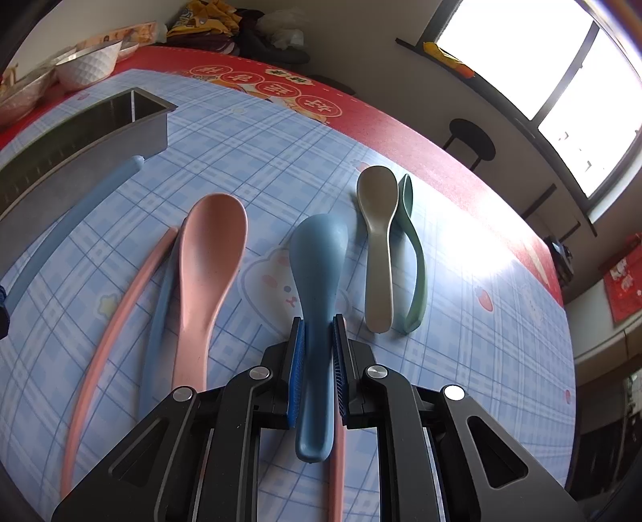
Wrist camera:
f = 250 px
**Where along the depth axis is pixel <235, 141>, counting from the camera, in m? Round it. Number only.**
0.20

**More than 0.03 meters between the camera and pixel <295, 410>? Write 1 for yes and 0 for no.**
1

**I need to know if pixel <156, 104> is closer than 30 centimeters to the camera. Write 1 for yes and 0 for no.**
1

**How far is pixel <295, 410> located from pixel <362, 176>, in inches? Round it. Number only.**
8

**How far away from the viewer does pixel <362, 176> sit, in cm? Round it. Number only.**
21

